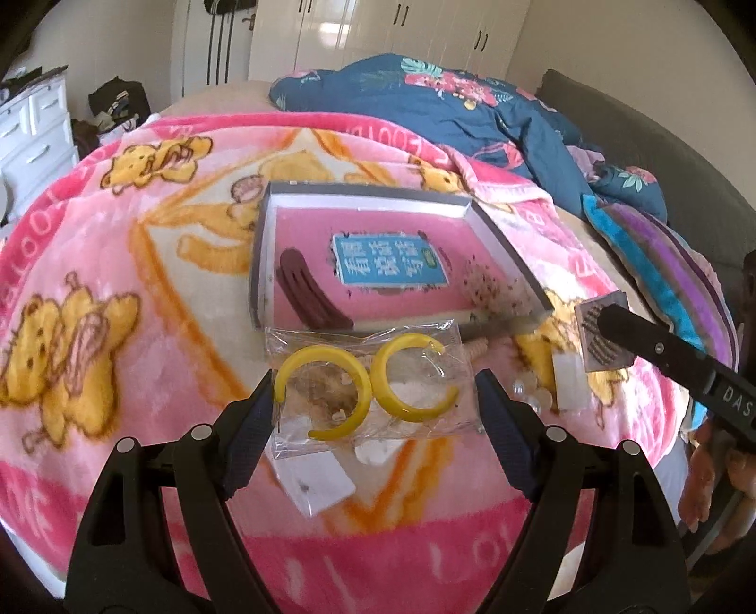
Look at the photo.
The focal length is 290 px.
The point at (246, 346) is 0 centimetres above the bed.
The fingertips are 9 centimetres off the bed.
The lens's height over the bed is 20 centimetres.
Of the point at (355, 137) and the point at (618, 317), the point at (355, 137) is lower.
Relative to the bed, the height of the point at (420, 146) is 4 centimetres.
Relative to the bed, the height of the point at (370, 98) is 10 centimetres.
